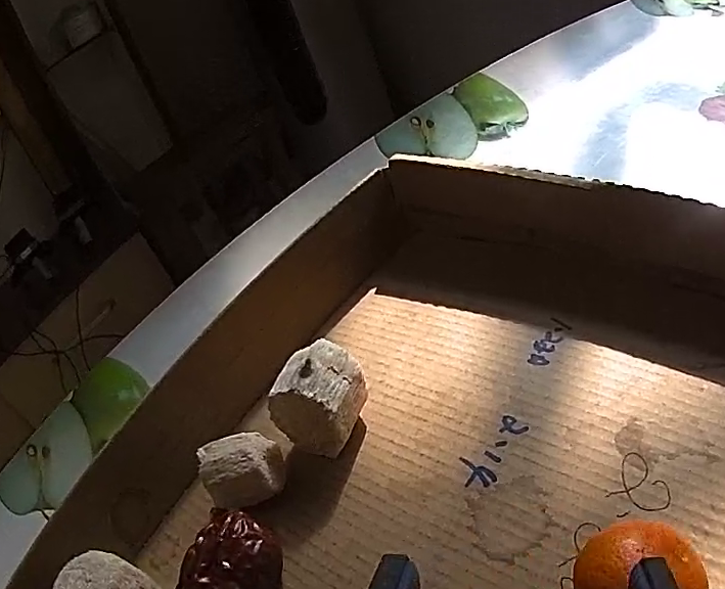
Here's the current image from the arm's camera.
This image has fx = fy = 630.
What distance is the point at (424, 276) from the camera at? The distance from the camera to the point at (424, 276) is 26.5 cm.
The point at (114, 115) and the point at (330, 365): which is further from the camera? Ranking the point at (114, 115) and the point at (330, 365) by depth, the farther comes out as the point at (114, 115).
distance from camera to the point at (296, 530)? The camera depth at the point at (296, 530) is 19.2 cm.
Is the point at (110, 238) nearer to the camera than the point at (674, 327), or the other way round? The nearer to the camera, of the point at (674, 327) and the point at (110, 238), is the point at (674, 327).
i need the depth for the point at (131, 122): The photo places the point at (131, 122) at a depth of 178.7 cm.
